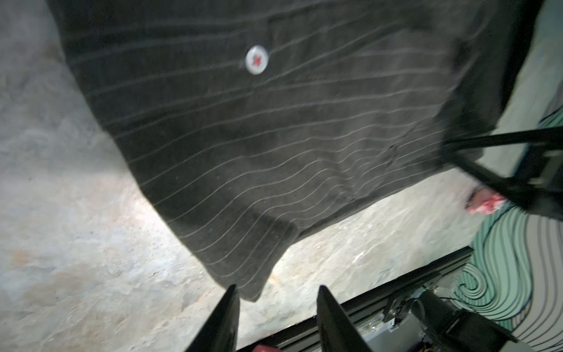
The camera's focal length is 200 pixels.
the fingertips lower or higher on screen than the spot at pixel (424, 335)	higher
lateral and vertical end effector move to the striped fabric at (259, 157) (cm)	left by 1, up by 4
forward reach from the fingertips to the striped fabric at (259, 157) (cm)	5
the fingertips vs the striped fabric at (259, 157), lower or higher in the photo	lower
